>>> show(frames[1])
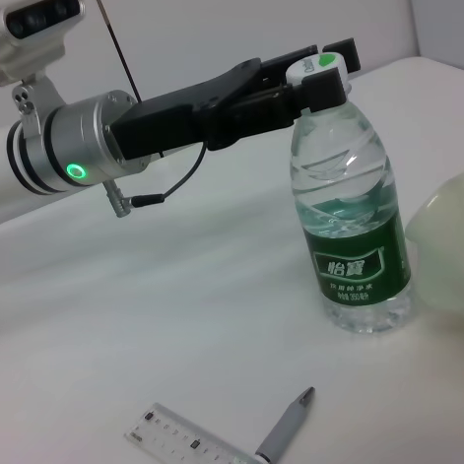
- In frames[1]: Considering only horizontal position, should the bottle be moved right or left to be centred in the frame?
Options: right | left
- left
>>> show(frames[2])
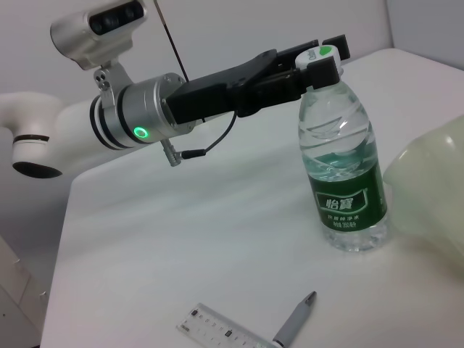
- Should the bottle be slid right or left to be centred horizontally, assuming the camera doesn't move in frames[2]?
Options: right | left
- left
